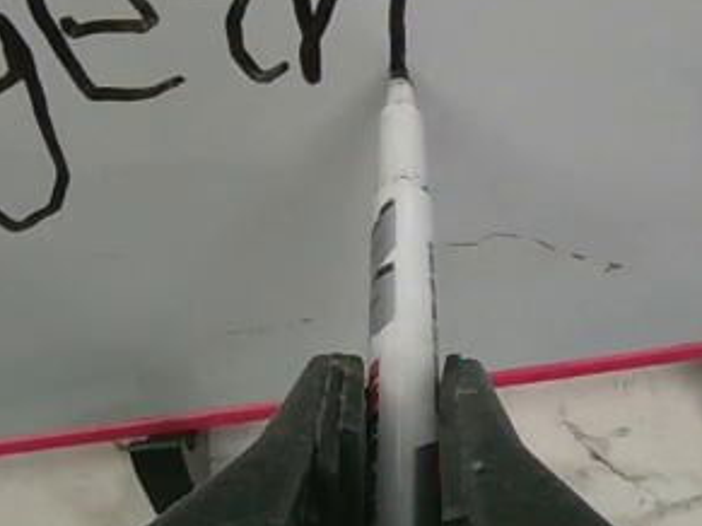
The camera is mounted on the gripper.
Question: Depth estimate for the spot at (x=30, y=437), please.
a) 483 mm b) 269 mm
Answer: b)

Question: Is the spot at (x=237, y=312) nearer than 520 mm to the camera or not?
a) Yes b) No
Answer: a)

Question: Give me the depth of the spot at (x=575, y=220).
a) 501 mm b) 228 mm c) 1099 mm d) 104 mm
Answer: b)

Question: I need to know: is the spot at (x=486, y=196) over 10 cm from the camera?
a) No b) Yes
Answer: b)

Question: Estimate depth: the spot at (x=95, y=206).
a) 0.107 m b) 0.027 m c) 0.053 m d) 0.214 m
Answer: d)

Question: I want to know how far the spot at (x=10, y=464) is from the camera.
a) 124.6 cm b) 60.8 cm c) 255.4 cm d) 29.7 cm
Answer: d)

